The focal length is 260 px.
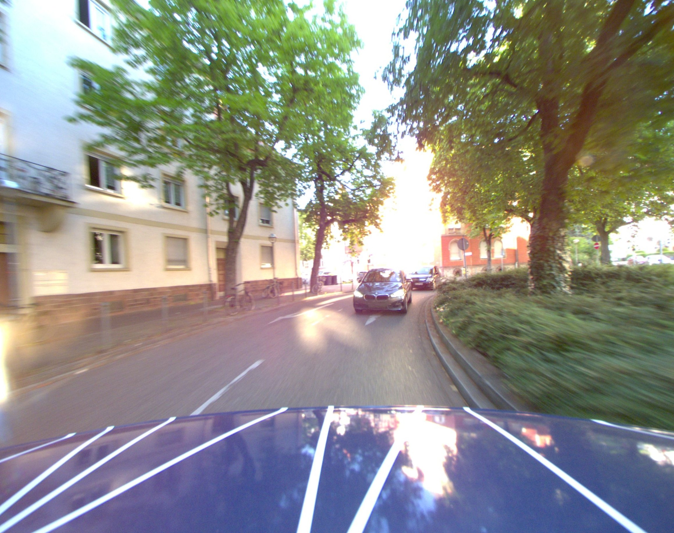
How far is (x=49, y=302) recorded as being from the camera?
27.1 feet

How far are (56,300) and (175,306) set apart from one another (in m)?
4.40

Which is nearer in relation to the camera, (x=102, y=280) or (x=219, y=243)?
(x=102, y=280)

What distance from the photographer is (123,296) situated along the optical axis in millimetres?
10440

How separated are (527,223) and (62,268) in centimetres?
1621

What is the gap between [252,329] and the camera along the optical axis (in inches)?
315

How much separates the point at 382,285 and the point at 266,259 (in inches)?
458

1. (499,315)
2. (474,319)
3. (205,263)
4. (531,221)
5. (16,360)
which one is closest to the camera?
(499,315)

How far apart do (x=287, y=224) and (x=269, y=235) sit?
6.99ft

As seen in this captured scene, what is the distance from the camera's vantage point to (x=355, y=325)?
7.80m

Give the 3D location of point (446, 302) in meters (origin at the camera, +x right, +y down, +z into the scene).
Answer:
(3.24, 1.09, 7.87)

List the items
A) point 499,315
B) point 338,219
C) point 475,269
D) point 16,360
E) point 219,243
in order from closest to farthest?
1. point 499,315
2. point 16,360
3. point 219,243
4. point 338,219
5. point 475,269

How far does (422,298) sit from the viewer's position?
13785 millimetres

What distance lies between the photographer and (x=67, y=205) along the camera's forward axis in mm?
8166

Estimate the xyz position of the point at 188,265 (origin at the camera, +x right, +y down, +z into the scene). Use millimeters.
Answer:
(-7723, -42, 13500)

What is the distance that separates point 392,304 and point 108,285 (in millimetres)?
10755

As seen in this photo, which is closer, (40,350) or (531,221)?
(40,350)

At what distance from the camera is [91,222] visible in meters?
9.60

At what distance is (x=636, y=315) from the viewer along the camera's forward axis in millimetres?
4710

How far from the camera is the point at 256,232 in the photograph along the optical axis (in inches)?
712

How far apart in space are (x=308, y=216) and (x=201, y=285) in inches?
332

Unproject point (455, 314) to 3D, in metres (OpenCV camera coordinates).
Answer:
(2.62, 1.07, 5.88)
